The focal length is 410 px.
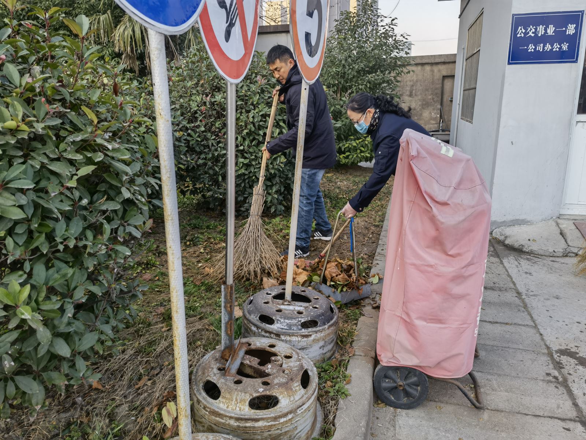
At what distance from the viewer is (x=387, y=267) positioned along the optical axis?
2371 mm

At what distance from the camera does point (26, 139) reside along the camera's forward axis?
1.52 meters

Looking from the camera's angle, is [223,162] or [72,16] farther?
[72,16]

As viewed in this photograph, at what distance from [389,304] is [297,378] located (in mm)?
715

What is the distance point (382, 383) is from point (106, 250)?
1.72m

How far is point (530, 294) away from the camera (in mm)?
3818

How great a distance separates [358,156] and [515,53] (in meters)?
3.96

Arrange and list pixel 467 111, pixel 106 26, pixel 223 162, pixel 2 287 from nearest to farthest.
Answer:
pixel 2 287 < pixel 223 162 < pixel 467 111 < pixel 106 26

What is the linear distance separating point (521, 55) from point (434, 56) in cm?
963

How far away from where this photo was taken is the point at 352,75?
28.8 feet

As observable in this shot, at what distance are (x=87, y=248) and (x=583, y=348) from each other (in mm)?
3349

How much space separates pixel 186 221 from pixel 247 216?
2.75 feet

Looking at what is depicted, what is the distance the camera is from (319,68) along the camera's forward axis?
274cm

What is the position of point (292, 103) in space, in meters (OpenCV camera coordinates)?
(-0.01, -1.15, 4.03)

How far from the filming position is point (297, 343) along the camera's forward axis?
2496 mm

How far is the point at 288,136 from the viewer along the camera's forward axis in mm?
3973

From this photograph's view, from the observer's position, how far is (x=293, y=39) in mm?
2291

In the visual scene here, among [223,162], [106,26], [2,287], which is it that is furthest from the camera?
[106,26]

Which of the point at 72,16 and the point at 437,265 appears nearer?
the point at 437,265

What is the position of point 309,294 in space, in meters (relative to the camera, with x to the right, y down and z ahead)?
(0.12, 0.52, 2.88)

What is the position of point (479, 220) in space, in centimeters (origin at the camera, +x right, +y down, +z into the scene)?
(101, 0, 220)

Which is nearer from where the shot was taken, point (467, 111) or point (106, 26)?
point (467, 111)

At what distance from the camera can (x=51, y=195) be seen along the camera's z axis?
1512mm
